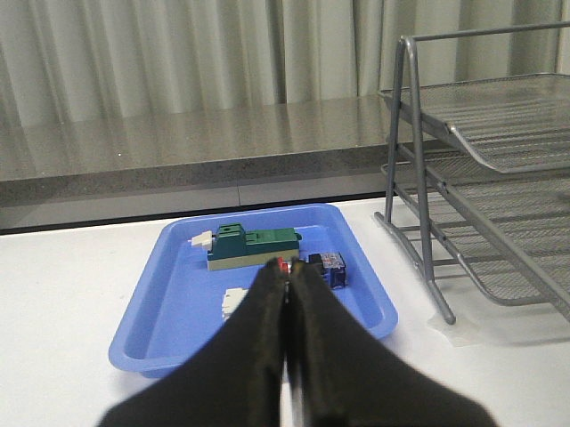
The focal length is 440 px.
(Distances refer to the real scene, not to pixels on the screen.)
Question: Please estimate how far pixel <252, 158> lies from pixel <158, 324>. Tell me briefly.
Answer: The 3D distance between pixel <252, 158> and pixel <158, 324> comes to 13.4 in.

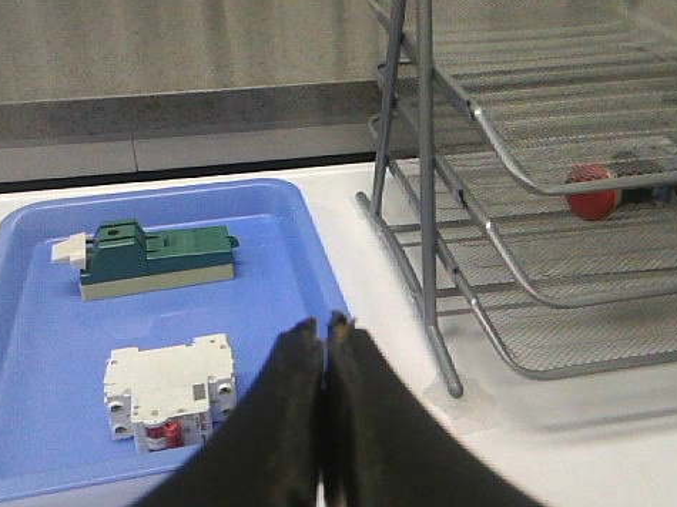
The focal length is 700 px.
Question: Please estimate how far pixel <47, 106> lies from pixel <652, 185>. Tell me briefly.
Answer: The 3D distance between pixel <47, 106> and pixel <652, 185> comes to 21.4 in.

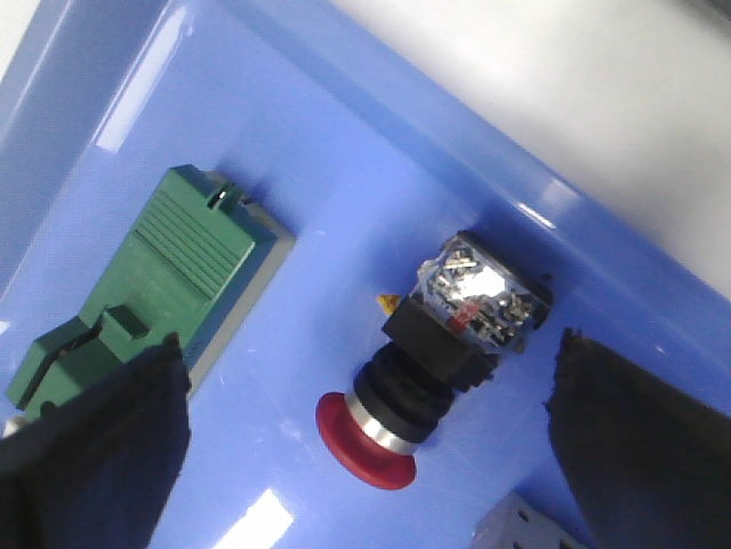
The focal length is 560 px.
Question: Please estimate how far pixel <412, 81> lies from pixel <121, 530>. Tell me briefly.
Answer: The 3D distance between pixel <412, 81> and pixel <121, 530> comes to 5.2 in.

